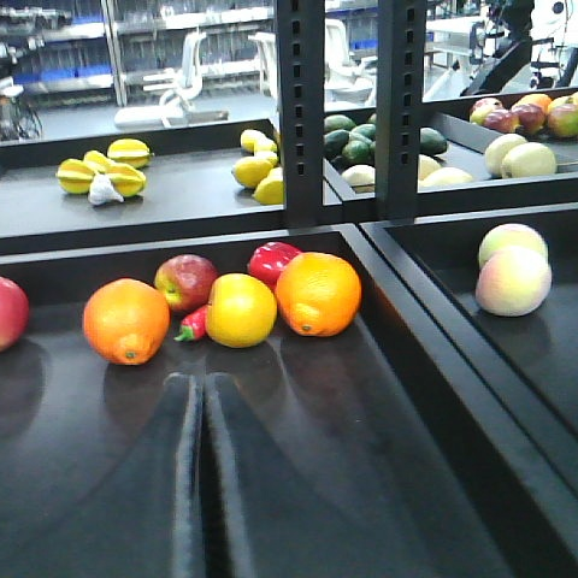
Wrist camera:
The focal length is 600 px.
[request] Before the grasp: does the orange at (125, 318) fit within a 20 cm grip aperture?
[reply] Yes.
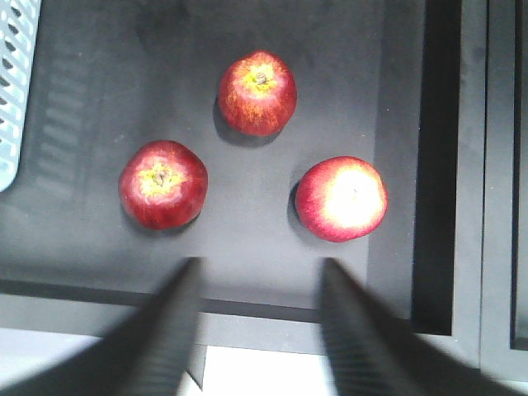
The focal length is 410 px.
[request] Before the grasp: does the dark red apple at (163, 179) fit within a 4 cm grip aperture?
[reply] No.
